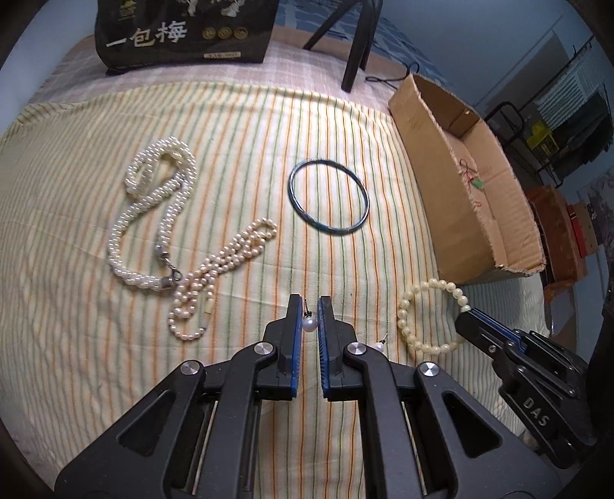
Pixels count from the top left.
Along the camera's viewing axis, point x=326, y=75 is 26.9 cm out.
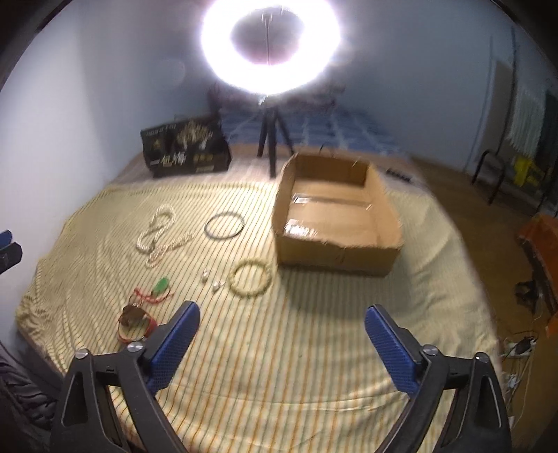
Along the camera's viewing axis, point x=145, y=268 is 29.4 cm out.
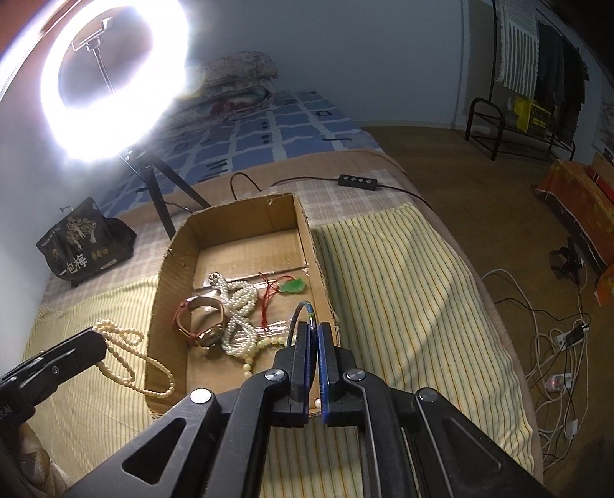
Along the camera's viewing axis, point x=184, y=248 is 29.1 cm out.
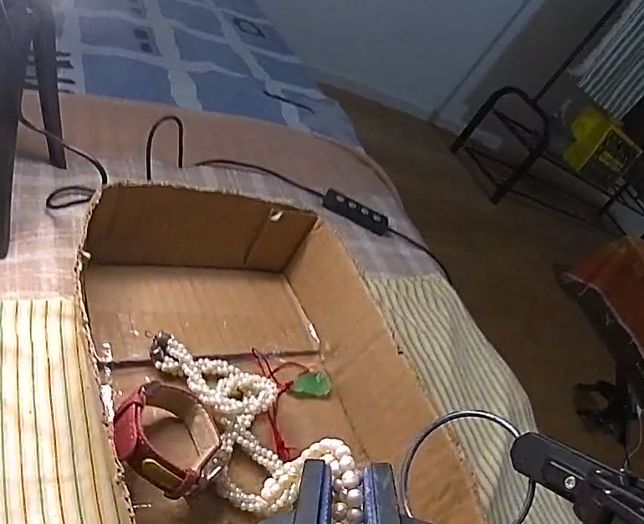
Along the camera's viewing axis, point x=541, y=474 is 18.9 cm out.
